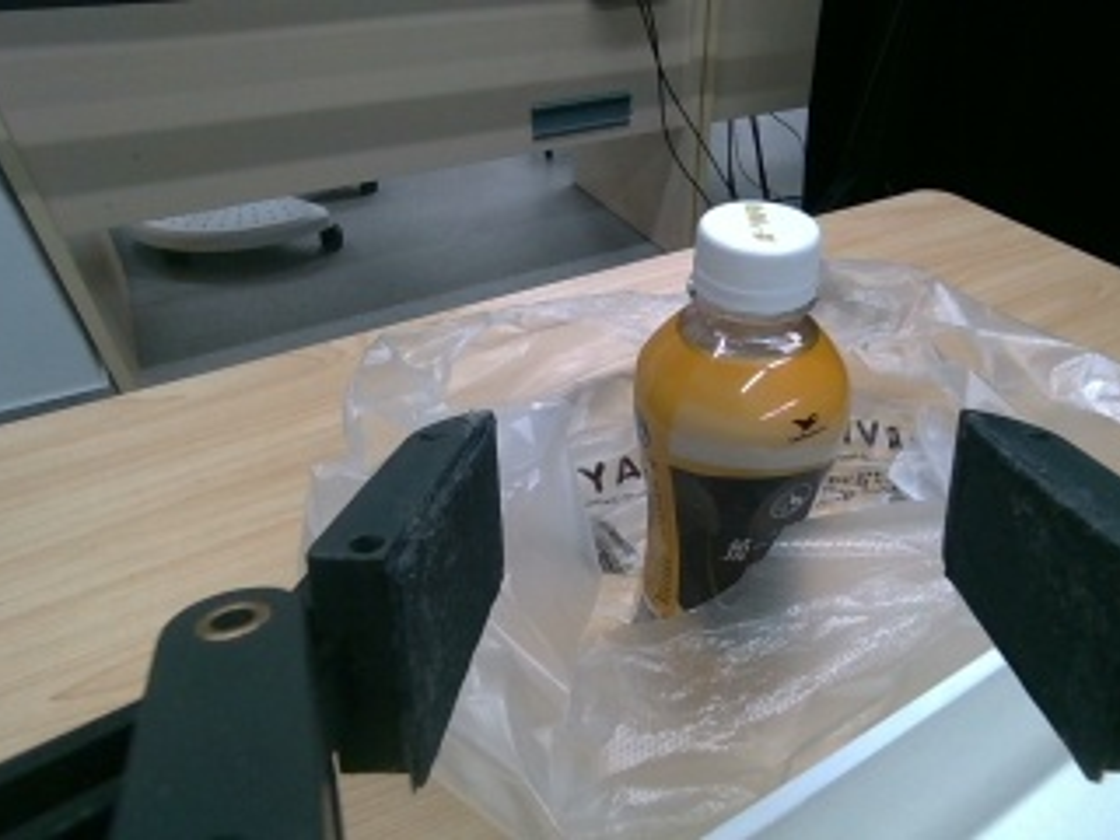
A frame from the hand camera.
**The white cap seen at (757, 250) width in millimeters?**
29 mm

